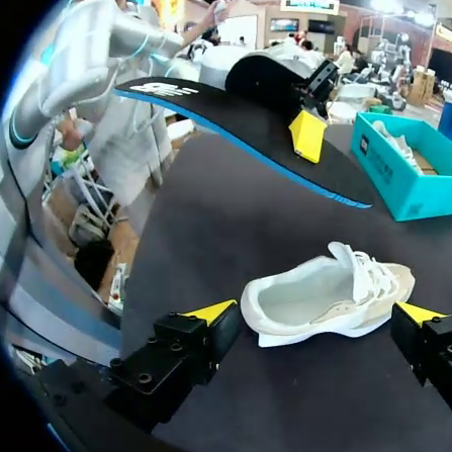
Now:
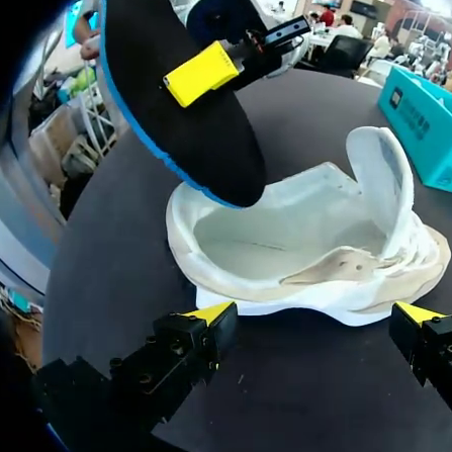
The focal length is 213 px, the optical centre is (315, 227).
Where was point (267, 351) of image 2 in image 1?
[307, 362]
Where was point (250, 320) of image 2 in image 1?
[293, 346]
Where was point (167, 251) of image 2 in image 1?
hidden
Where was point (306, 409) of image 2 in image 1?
[338, 392]
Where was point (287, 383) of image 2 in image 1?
[323, 379]
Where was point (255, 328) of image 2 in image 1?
[297, 350]
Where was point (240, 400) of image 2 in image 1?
[297, 396]
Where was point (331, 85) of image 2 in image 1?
hidden
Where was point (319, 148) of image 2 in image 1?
[311, 214]
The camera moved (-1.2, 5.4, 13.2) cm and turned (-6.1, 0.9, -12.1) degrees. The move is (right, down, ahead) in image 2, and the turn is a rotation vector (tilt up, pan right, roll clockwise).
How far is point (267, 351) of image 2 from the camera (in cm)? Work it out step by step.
Same point in image 1: (307, 362)
Lens distortion: too large to triangulate
Estimated depth ≈ 17.3 cm
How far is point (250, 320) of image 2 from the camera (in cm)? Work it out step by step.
Same point in image 1: (293, 346)
Lens distortion: too large to triangulate
Estimated depth ≈ 18.6 cm
